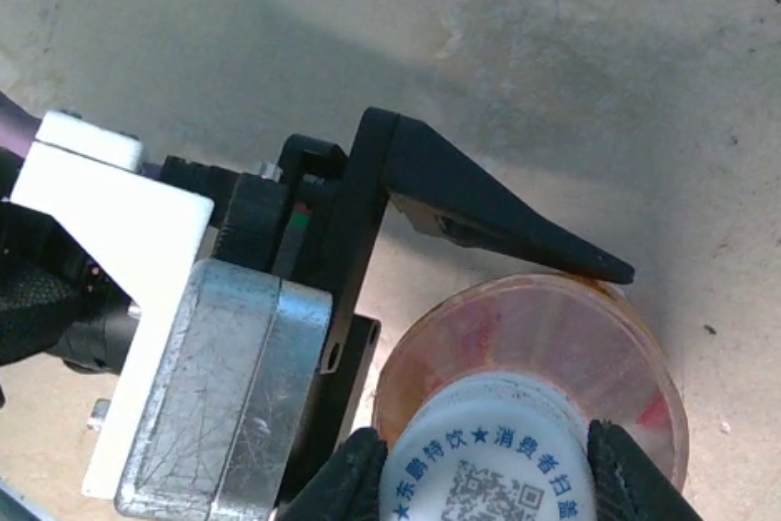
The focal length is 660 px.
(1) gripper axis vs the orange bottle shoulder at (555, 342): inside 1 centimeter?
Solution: Nope
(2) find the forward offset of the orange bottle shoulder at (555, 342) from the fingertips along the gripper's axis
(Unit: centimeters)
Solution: 4.8 centimeters
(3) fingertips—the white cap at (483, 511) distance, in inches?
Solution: 0.5 inches
